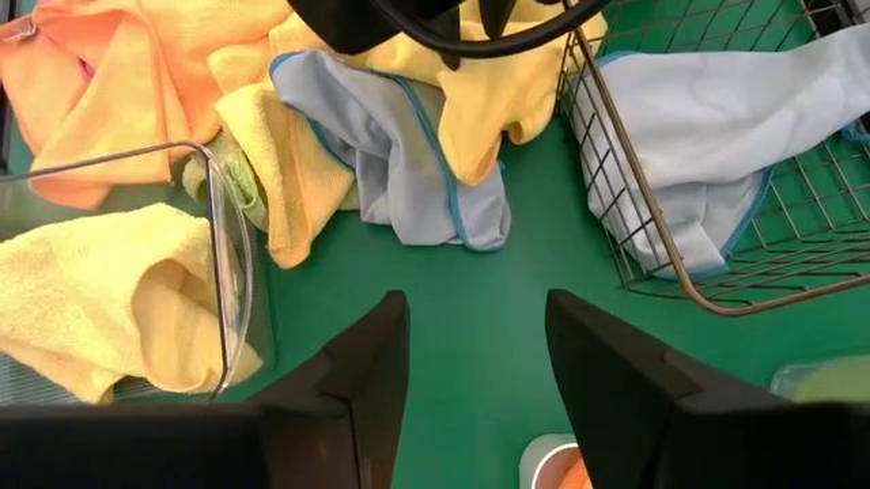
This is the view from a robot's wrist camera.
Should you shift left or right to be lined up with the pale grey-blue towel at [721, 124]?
Right
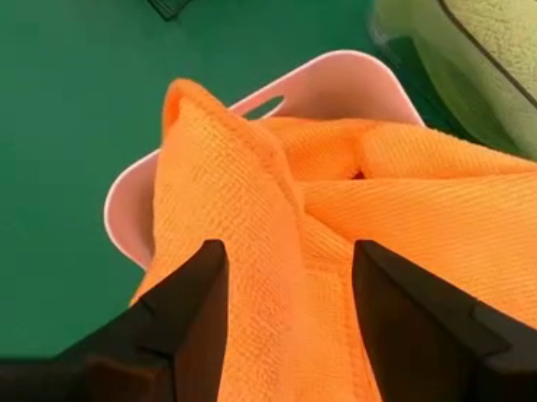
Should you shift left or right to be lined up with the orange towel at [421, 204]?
Right
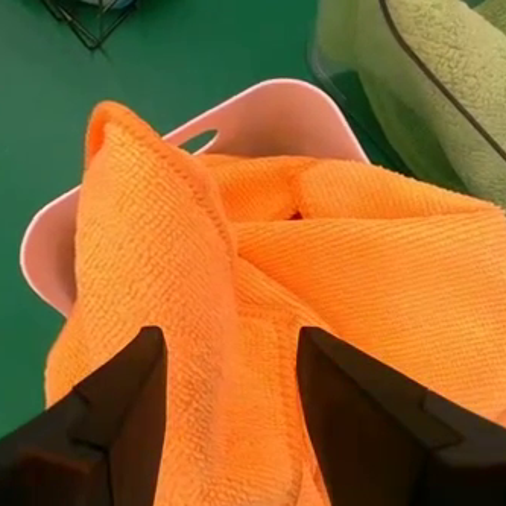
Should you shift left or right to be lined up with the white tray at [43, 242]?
Left
